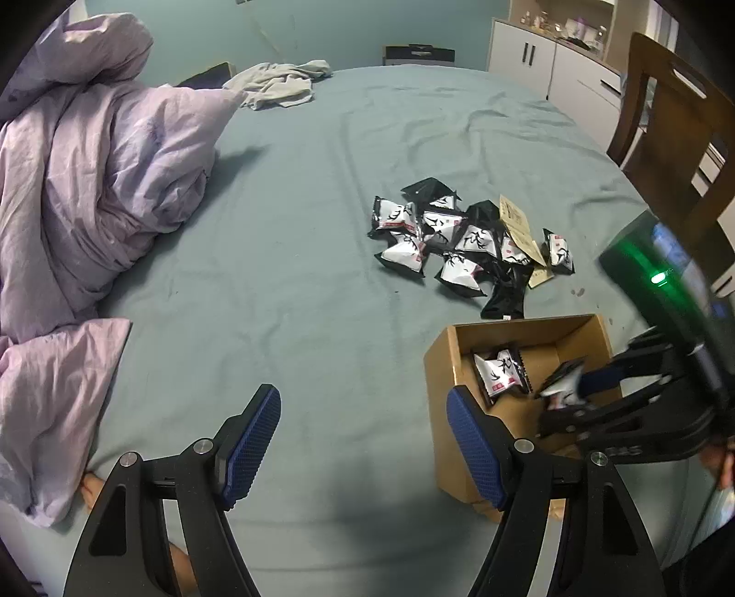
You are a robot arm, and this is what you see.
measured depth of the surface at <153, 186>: 273 mm
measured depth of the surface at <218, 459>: 68 mm
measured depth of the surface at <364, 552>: 189 mm
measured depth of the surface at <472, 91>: 567 mm
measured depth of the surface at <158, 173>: 272 mm
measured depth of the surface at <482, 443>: 79 mm
